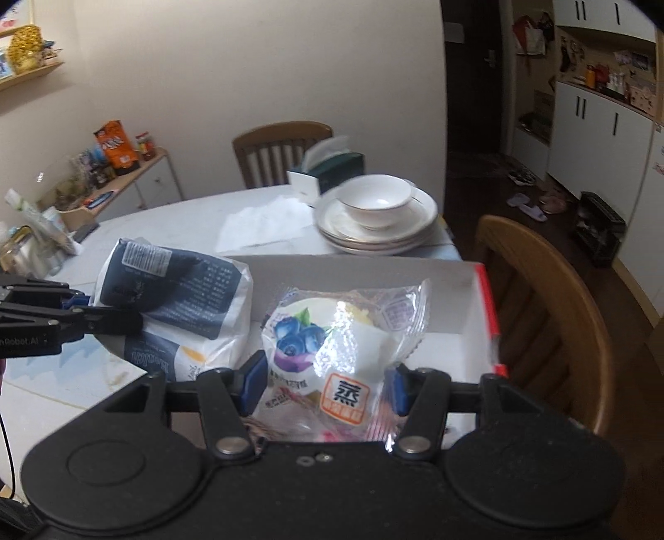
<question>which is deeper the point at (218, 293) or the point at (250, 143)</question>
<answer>point at (250, 143)</answer>
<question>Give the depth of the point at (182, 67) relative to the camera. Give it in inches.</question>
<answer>38.7</answer>
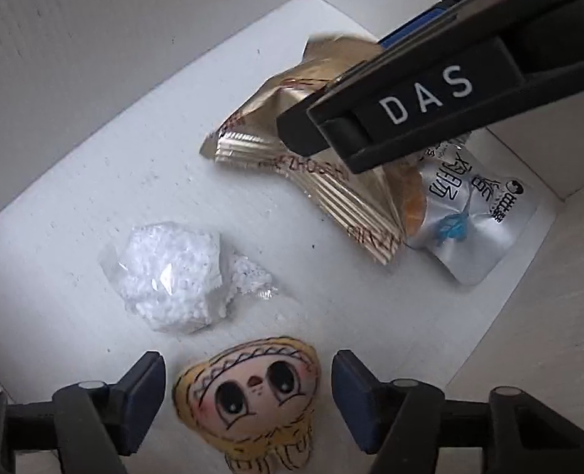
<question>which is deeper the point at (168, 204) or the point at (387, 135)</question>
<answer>point at (168, 204)</answer>
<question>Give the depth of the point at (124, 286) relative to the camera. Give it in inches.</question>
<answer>6.5</answer>
